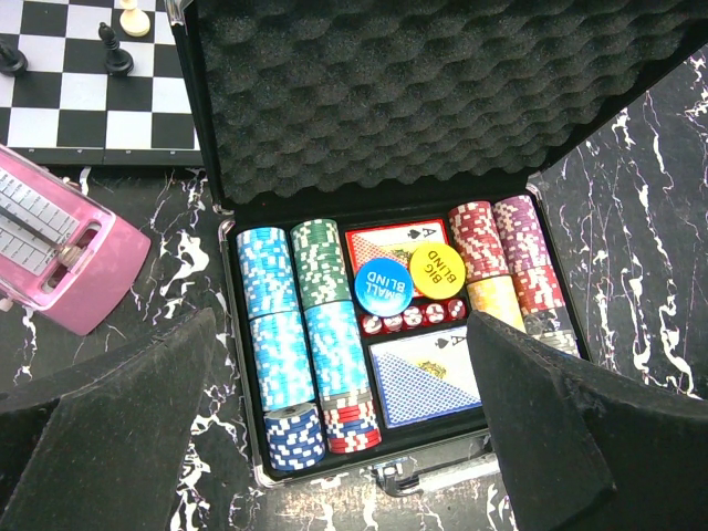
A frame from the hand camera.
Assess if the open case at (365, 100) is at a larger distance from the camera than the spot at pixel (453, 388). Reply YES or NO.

NO.

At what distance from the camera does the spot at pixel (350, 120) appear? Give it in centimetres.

27.3 centimetres.

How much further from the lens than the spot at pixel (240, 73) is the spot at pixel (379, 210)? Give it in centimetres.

16.0 centimetres.

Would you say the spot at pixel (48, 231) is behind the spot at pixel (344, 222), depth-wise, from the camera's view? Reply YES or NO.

NO.

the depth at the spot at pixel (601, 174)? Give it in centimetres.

47.7 centimetres.

